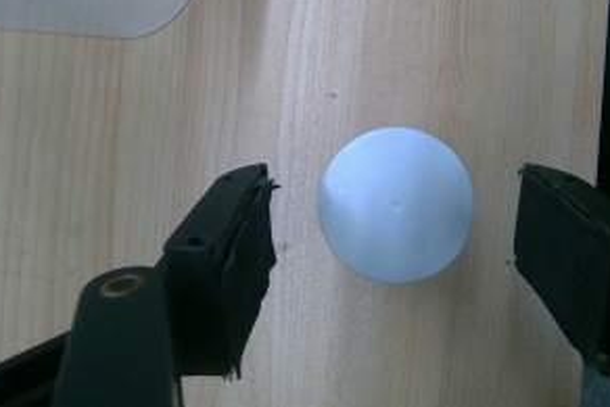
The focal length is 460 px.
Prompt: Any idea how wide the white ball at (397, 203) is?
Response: 3.9 cm.

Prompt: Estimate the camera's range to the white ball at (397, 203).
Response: 11.5 cm.

